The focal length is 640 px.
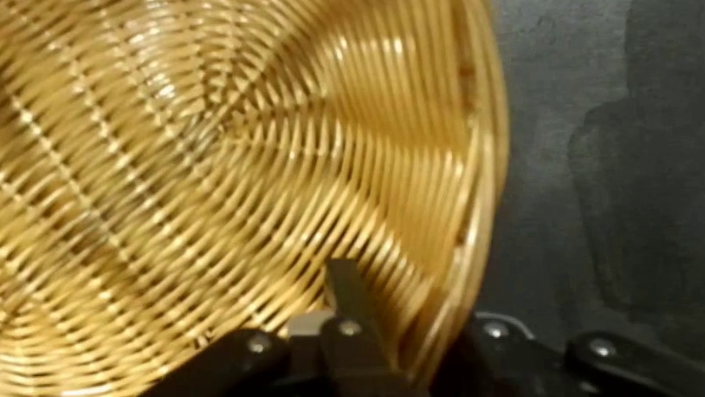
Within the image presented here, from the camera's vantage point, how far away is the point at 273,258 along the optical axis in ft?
0.574

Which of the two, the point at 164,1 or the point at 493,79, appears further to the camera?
the point at 164,1

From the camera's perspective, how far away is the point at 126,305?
181mm

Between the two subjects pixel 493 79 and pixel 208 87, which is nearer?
pixel 493 79

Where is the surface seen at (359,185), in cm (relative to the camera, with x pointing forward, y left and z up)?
(16.6, -0.2, 0.3)

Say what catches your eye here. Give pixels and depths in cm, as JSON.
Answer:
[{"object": "woven bowl", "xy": [134, 188], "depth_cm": 18.0}]

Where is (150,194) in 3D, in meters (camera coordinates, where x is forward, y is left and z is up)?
(0.181, 0.059, 0.001)

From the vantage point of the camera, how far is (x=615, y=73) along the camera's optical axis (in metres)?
0.191

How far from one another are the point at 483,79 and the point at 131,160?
0.333 feet

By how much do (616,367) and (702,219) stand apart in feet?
0.345

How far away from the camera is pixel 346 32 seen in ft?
0.522

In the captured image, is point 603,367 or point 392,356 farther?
point 392,356

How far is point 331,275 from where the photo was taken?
0.528 feet

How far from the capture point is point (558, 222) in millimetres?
201

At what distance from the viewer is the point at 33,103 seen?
0.568ft

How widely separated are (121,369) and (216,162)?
2.60 inches

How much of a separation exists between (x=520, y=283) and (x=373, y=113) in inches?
3.16

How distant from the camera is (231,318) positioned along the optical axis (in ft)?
0.571
